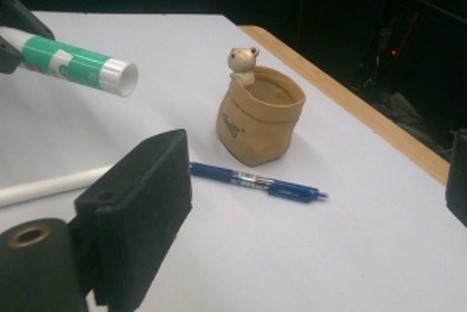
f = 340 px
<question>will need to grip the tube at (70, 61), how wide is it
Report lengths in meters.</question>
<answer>0.024m</answer>
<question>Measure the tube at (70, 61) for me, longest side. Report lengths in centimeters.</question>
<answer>8.3cm</answer>
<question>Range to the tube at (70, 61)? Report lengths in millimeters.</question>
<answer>226mm</answer>
